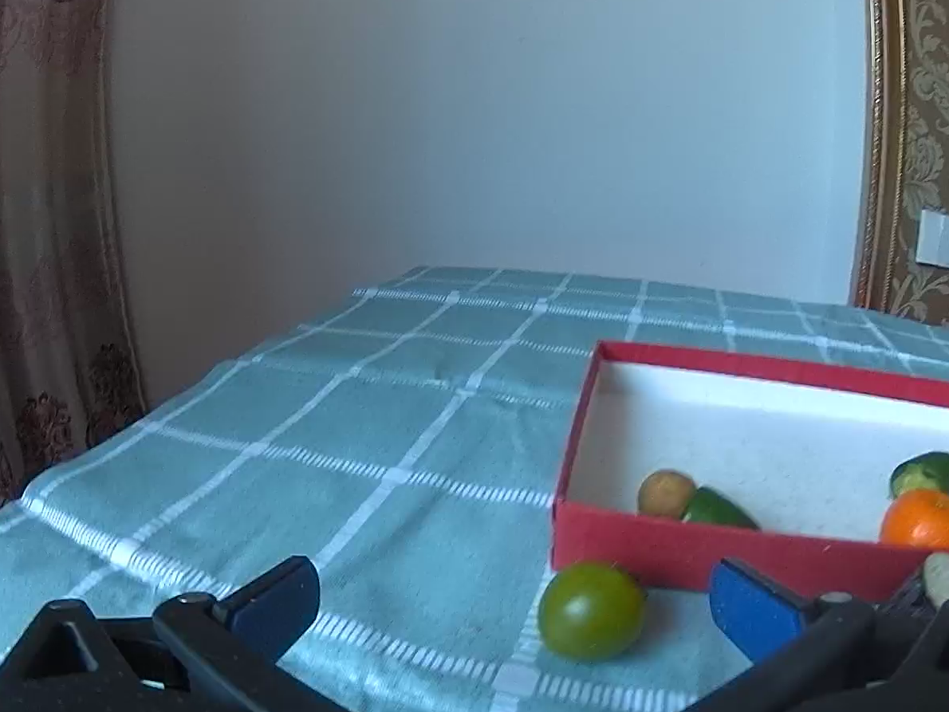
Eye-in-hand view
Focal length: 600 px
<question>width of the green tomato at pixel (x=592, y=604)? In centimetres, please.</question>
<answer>3.3 cm</answer>
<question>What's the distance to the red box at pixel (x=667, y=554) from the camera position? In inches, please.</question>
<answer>8.1 in</answer>
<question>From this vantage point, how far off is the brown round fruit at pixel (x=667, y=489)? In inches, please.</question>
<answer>9.2 in</answer>
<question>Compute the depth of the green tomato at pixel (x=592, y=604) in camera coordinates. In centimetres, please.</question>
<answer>17.6 cm</answer>
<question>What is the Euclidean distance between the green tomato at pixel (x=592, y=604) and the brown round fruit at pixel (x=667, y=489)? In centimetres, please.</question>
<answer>7.5 cm</answer>
